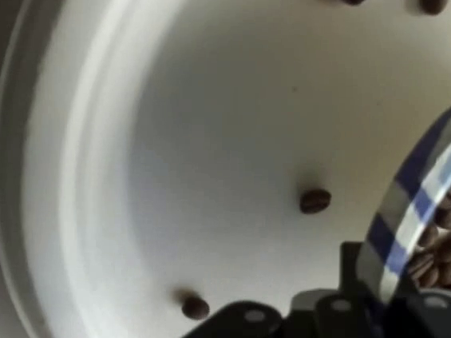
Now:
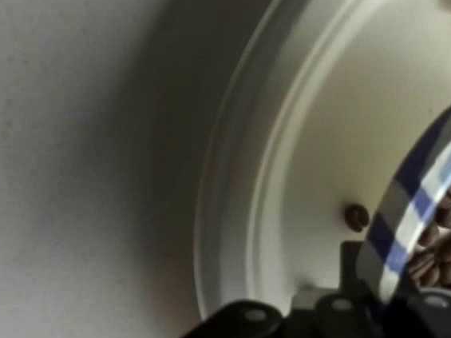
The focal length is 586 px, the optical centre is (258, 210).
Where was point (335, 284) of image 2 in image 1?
on the gripper
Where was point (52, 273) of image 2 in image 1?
out of view
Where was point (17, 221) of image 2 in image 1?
out of view
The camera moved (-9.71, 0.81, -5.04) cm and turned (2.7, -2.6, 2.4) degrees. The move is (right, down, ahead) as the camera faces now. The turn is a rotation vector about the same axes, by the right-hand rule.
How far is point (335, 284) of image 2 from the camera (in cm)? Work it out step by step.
In image 1: it moves with the camera, so can't triangulate
Depth ≈ 14.6 cm
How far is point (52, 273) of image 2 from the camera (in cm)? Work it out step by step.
In image 1: out of view, so can't triangulate
Depth ≈ 15.8 cm
